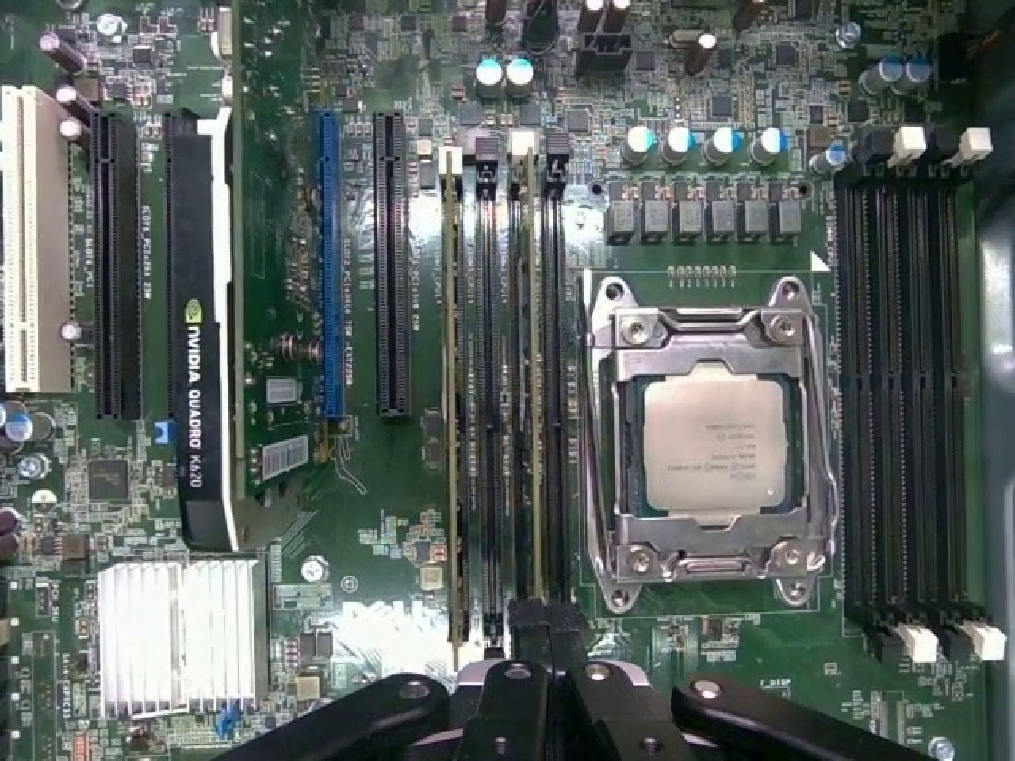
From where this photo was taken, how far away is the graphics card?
12.2 centimeters
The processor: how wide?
4.4 centimeters
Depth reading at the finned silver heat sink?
17.9 centimeters
